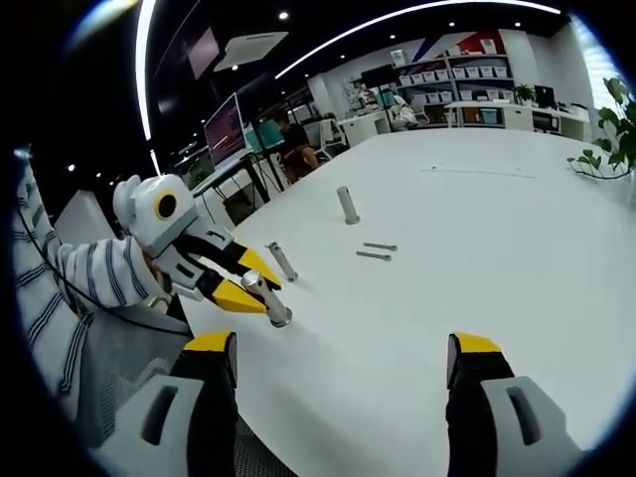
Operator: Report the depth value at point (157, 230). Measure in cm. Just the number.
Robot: 14.8
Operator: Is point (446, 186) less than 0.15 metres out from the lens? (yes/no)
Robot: no
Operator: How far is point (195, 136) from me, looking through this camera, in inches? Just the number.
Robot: 156.9
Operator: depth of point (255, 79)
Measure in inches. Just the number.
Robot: 54.0
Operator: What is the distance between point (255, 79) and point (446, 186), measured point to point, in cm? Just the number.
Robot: 191.7
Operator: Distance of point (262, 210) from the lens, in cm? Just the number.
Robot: 62.8
